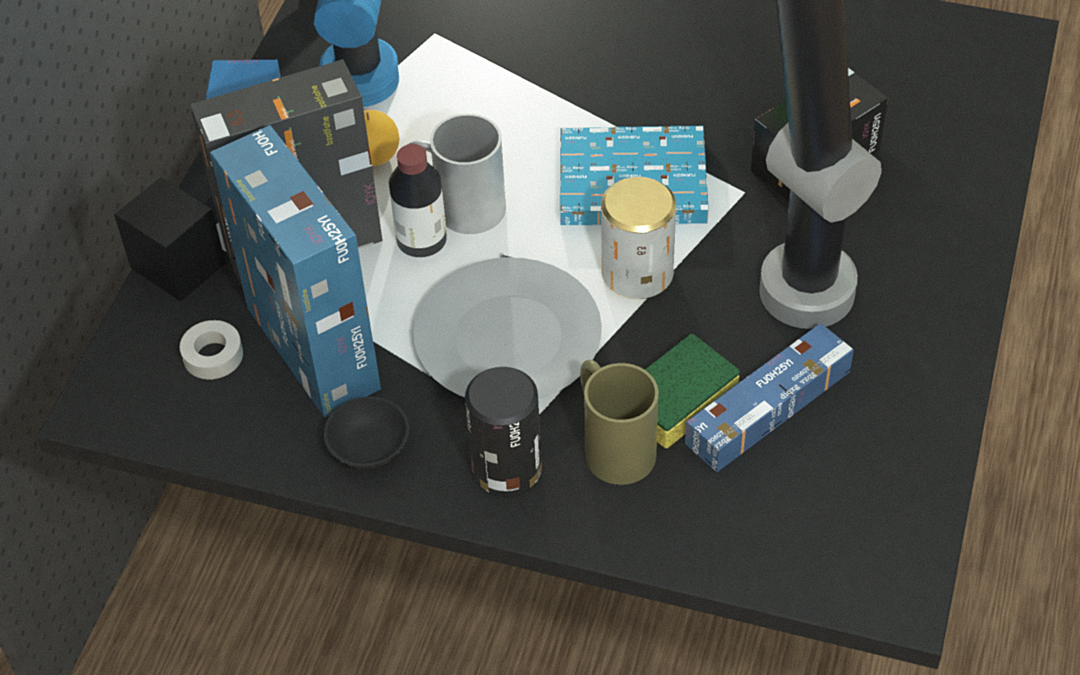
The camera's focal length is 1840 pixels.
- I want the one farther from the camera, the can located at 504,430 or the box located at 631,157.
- The box.
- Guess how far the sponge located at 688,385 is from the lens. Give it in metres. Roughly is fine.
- 1.8 metres.
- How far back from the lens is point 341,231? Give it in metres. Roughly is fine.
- 1.6 metres.
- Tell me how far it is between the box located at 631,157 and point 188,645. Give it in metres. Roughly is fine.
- 0.9 metres.
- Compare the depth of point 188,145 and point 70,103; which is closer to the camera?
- Point 70,103.
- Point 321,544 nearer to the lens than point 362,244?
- No.
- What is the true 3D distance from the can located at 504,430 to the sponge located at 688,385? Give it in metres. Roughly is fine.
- 0.2 metres.
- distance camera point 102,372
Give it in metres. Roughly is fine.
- 1.8 metres.
